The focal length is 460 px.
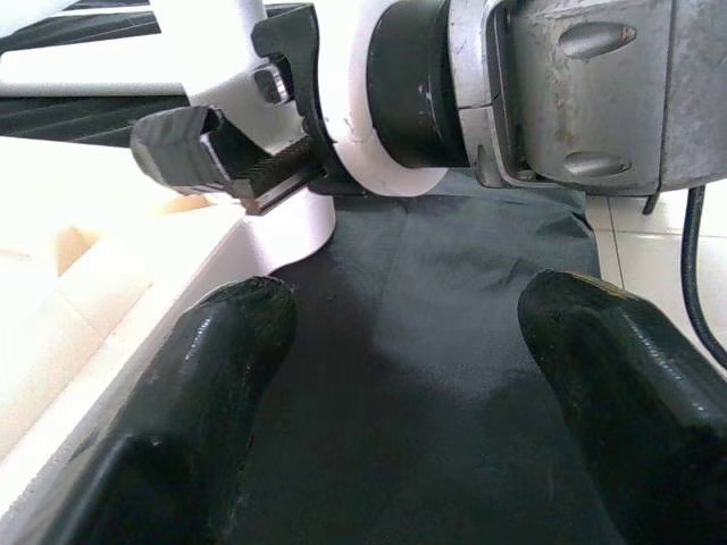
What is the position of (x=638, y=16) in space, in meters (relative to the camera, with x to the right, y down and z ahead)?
(0.040, -0.038, 0.068)

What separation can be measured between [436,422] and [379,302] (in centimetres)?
6.2

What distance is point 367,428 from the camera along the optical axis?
0.541ft

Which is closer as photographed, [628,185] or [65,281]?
[628,185]

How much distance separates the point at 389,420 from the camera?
0.544ft

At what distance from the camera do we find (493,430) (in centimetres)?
15.7

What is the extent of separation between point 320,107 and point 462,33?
1.41 inches

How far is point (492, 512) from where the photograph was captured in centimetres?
13.9

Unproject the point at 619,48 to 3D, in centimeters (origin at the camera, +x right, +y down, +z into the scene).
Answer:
(3.9, -3.5, 7.2)

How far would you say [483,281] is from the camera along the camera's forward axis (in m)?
0.208

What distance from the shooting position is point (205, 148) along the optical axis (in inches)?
4.22

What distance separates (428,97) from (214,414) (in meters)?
0.074

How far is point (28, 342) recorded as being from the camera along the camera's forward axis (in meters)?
0.140

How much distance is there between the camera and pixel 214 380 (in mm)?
65

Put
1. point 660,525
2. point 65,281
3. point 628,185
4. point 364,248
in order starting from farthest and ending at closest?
point 364,248 > point 65,281 > point 628,185 > point 660,525

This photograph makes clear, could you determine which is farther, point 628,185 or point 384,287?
point 384,287

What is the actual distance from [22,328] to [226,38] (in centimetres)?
11.3

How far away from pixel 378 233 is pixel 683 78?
175 millimetres

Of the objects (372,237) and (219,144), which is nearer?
(219,144)

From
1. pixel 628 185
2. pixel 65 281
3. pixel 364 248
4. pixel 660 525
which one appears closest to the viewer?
pixel 660 525

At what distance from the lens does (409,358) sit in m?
0.184

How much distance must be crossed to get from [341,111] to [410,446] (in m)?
0.112

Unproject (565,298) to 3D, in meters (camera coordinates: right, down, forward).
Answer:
(0.034, 0.004, 0.081)
